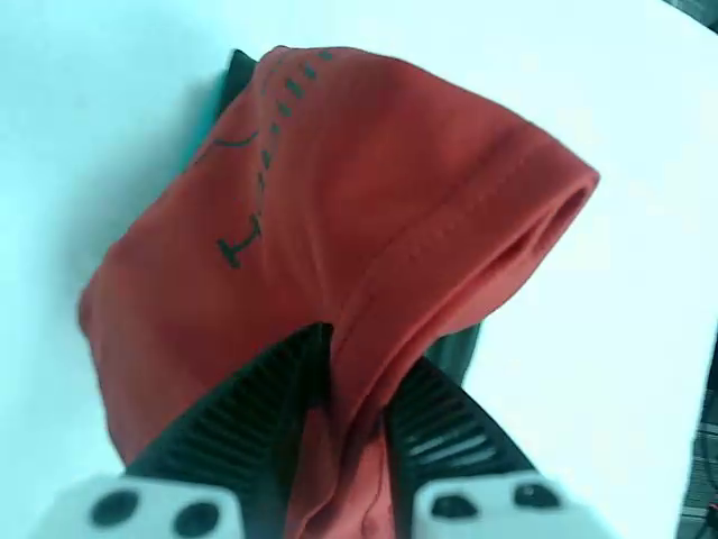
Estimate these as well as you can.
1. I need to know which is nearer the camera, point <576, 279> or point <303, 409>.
Point <303, 409>
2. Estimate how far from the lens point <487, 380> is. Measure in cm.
About 33.8 cm
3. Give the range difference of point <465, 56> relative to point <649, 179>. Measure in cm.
About -5.4 cm
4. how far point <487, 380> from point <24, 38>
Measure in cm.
About 32.1 cm
